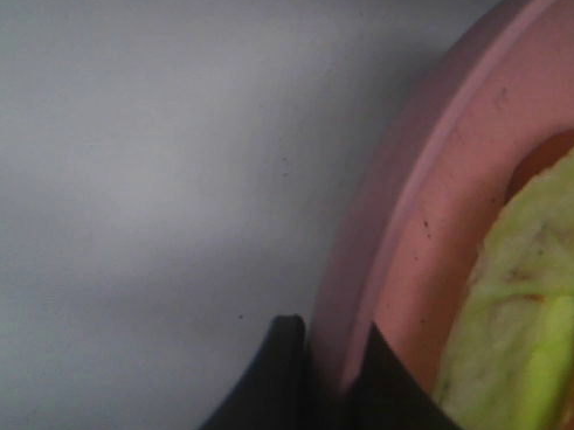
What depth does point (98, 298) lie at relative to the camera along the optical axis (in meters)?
0.201

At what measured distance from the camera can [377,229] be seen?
91mm

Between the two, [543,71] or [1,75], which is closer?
[543,71]

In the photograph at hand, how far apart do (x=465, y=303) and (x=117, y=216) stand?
4.73 inches

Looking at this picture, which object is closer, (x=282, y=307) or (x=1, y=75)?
(x=1, y=75)

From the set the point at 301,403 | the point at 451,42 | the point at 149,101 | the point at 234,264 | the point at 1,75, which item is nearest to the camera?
the point at 301,403

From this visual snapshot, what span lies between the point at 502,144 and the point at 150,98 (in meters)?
0.114

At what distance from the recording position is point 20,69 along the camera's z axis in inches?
6.82

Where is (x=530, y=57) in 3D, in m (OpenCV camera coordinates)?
(0.054, -0.035, 0.128)

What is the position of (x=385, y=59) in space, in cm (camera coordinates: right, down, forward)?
(3.9, -6.2, 23.0)

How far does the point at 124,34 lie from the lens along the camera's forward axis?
184 mm

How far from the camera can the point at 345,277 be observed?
97 millimetres

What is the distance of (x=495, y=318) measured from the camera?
4.88 inches

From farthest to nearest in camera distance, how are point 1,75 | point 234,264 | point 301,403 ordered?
point 234,264 → point 1,75 → point 301,403

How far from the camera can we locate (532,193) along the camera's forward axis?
0.418ft

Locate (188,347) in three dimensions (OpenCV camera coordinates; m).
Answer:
(-0.037, 0.050, 0.223)

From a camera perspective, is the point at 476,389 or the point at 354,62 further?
the point at 354,62

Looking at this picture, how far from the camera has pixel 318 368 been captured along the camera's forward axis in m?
0.096

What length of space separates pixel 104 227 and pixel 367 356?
125mm

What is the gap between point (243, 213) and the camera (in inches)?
8.60

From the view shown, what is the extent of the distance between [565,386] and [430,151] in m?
0.067

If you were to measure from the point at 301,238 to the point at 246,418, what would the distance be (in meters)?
0.156
